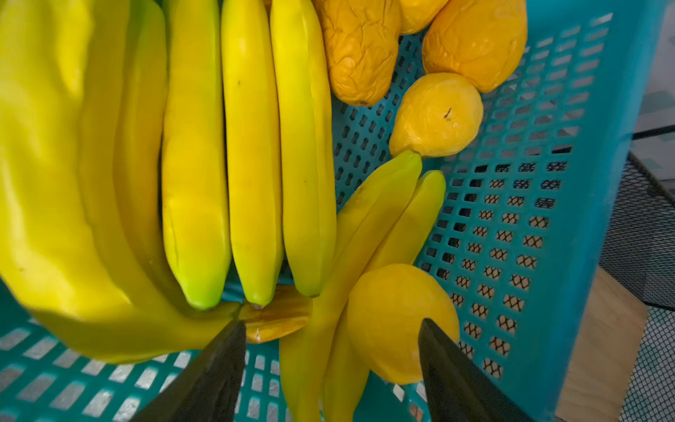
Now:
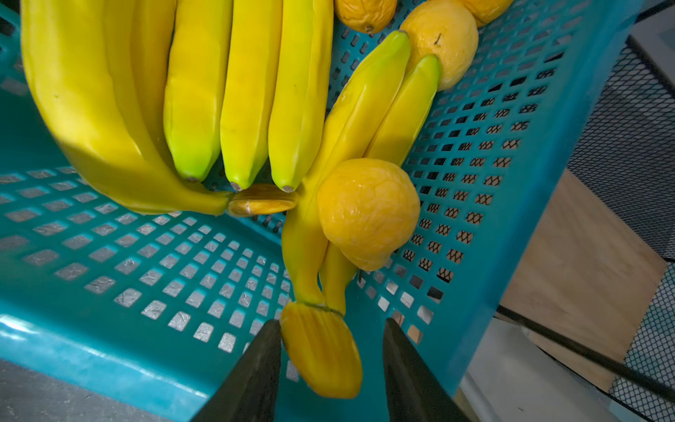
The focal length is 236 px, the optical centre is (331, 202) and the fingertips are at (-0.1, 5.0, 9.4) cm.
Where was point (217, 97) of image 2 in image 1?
[222, 209]
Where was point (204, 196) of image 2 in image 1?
[209, 324]
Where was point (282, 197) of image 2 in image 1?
[295, 311]
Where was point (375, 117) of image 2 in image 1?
[387, 222]
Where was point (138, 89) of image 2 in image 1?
[124, 217]
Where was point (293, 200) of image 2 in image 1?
[307, 314]
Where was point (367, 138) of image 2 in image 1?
[379, 239]
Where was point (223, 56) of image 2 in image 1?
[222, 160]
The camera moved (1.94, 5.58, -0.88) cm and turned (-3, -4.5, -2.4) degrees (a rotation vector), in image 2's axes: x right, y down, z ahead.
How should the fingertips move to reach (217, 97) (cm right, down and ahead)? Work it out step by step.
In image 1: (222, 209)
Lens distortion: small
Without the rotation = (222, 209) rotated by (3, 4.5, 2.4) degrees = (244, 193)
Parallax in y = 193 - 97 = 96 px
Pixels from centre = 193 - 202 = -9 px
Depth = (focal length × move down - pixels from centre × move ahead) / parallax = (236 × 5.58 - (-9) × (-0.88)) / 96 = (1316.88 - 7.92) / 96 = 1308.96 / 96 = 13.6 cm
Right of the camera ≈ -6.6 cm
Down from the camera ≈ -5.6 cm
Offset = (right, down, depth) - fingertips = (-6.6, -5.6, 13.6) - (-0.1, 5.0, 9.4) = (-6.5, -10.6, 4.2) cm
Between the fingers? no
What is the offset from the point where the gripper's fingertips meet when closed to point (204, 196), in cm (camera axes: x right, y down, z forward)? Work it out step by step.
In image 1: (209, 324)
Lens distortion: small
Without the rotation = (209, 324) rotated by (3, 4.5, 2.4) degrees = (230, 300)
Parallax in y = 300 - 196 = 104 px
Pixels from centre = 300 - 202 = 98 px
Depth = (focal length × move down - pixels from centre × move ahead) / parallax = (236 × 5.58 - 98 × (-0.88)) / 104 = (1316.88 - (-86.24)) / 104 = 1403.12 / 104 = 13.5 cm
Right of the camera = (x - centre x) × depth / focal length = (204 - 331) × 13.5 / 236 = -7.3 cm
Down from the camera = (y - centre y) × depth / focal length = (196 - 202) × 13.5 / 236 = -0.3 cm
Offset = (right, down, depth) - fingertips = (-7.3, -0.3, 13.5) - (-0.1, 5.0, 9.4) = (-7.2, -5.3, 4.1) cm
Between the fingers? no
